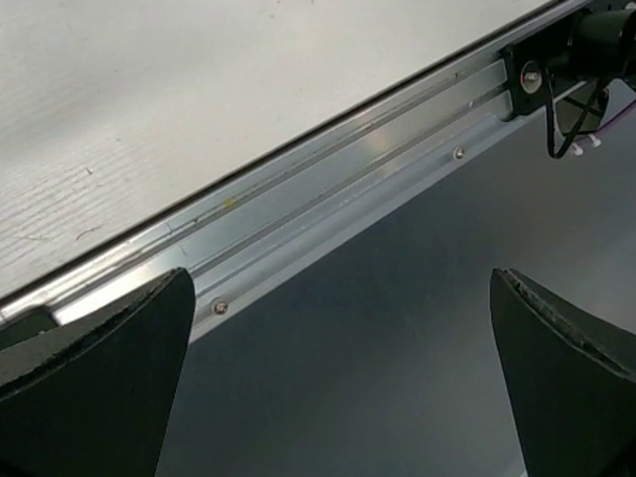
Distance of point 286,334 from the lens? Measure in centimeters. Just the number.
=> 44.3
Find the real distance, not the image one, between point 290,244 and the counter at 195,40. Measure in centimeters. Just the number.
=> 15.8
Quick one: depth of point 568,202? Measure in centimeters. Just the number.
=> 59.1
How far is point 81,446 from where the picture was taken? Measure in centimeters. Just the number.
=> 9.6
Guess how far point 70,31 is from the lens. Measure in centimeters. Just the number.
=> 31.4
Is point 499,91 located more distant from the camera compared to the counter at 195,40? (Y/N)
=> Y.
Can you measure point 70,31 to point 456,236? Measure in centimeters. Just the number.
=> 35.1
